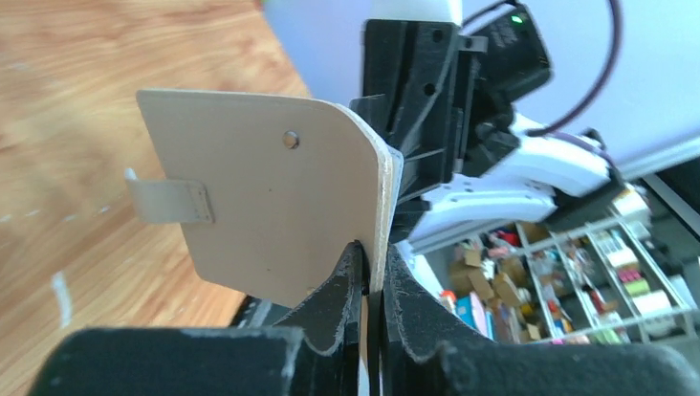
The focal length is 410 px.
### please estimate depth for the point at (540, 57)
Report lengths in centimetres. Just the number.
30.3

### Along the viewing direction, how far away is the point at (585, 320) (centimetres)? Just the number.
389.2

### The point at (428, 38) and the point at (375, 148): which is further from the camera?
point at (428, 38)

### What's the distance to the point at (77, 61) from the camera position (centimetres)? Just the number.
33.7

